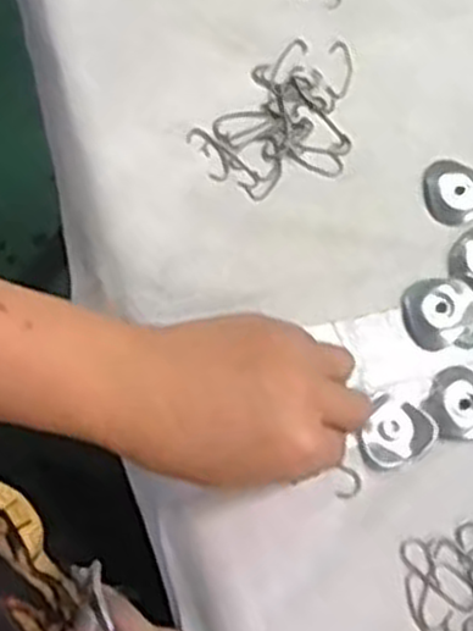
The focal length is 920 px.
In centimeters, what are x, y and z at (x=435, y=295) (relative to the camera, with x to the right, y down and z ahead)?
(10.1, -1.1, 48.6)

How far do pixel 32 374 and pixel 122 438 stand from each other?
0.046 metres

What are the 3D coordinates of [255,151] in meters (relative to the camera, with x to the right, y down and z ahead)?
(0.010, -0.090, 0.503)

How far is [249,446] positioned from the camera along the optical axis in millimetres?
376

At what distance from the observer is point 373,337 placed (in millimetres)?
484

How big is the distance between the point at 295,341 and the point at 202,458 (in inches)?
2.61

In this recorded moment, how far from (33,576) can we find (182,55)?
0.285 m

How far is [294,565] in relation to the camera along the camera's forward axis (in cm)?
45.0

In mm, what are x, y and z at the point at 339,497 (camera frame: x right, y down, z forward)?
(49, 87, 461)

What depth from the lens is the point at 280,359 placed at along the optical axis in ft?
1.295

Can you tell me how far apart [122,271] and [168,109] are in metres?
0.095

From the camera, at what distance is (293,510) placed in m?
0.457

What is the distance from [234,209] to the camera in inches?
19.39

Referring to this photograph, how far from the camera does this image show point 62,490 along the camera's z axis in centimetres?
57.2

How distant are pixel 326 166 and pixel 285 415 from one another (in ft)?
0.585

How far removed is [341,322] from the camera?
48.3 centimetres

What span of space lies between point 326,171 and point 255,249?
0.061 m

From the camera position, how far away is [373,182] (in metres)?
0.506
